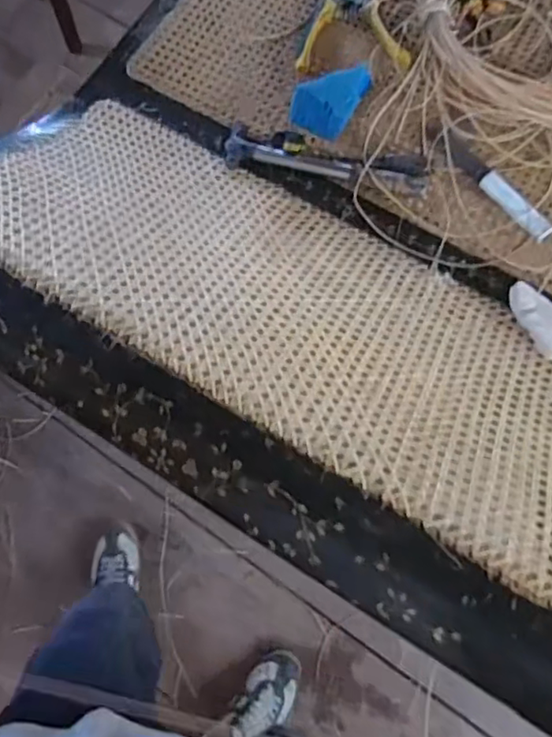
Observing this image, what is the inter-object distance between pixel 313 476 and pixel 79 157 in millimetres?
445

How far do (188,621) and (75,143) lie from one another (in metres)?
0.98

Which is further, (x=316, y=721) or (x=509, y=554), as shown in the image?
(x=316, y=721)

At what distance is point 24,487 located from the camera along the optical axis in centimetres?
132.3

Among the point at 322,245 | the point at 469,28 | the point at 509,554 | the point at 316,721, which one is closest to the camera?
the point at 509,554

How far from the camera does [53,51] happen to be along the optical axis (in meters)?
1.73

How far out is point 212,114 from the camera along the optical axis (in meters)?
0.72

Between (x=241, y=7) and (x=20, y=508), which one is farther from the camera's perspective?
(x=20, y=508)

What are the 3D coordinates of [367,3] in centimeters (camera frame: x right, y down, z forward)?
(11.7, -46.5, 73.1)

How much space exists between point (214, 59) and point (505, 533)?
63.3 cm

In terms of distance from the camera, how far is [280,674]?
1212 millimetres

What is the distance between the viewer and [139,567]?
4.133 feet

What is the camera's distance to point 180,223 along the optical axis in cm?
60.9

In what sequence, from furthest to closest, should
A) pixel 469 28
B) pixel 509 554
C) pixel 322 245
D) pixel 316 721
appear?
pixel 316 721 → pixel 469 28 → pixel 322 245 → pixel 509 554

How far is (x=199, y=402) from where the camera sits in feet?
1.60

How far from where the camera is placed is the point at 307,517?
47.3 cm

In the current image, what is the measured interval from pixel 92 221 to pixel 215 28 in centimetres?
35.5

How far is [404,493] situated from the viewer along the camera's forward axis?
1.577 ft

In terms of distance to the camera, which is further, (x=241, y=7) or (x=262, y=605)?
(x=262, y=605)

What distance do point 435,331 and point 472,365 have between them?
0.05 metres

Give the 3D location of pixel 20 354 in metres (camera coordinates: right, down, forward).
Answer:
(-0.223, -0.012, 0.502)

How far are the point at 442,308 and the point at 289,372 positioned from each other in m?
0.21

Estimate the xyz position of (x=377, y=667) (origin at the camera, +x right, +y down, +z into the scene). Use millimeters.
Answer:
(196, 587, 1247)
